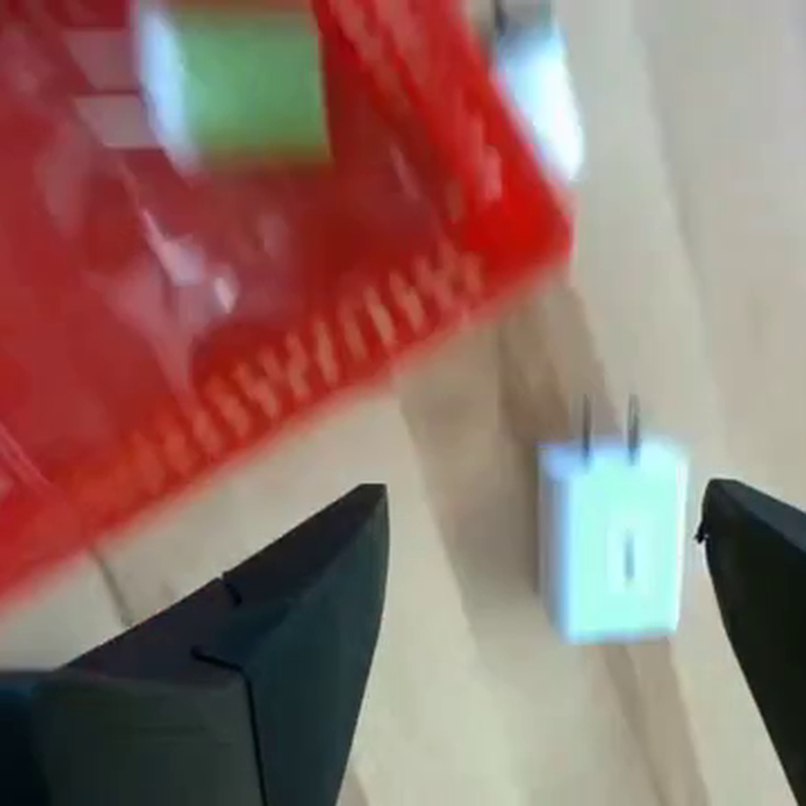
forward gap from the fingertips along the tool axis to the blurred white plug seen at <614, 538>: 78mm
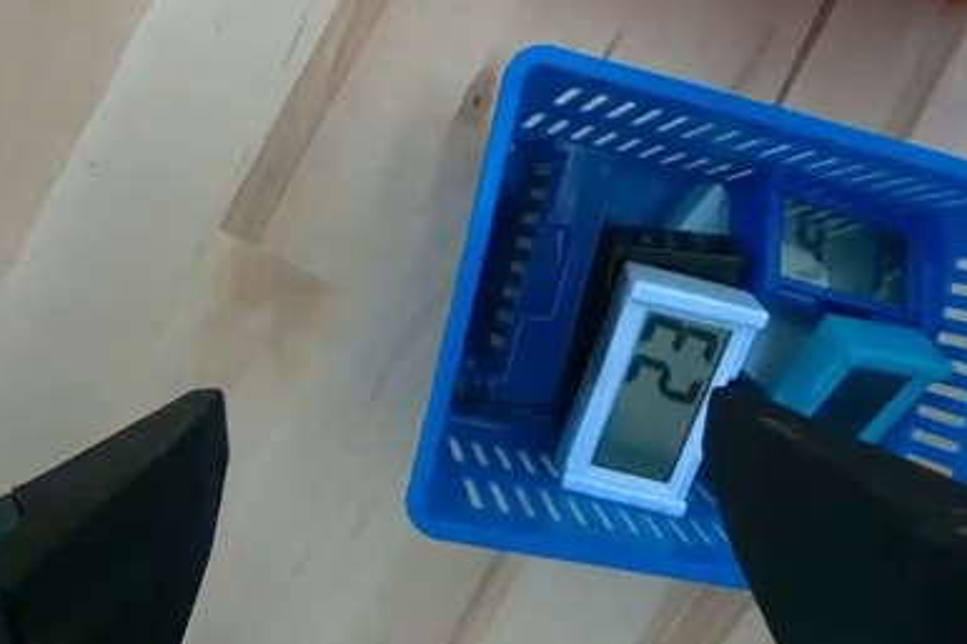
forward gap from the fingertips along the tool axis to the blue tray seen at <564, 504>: 81mm
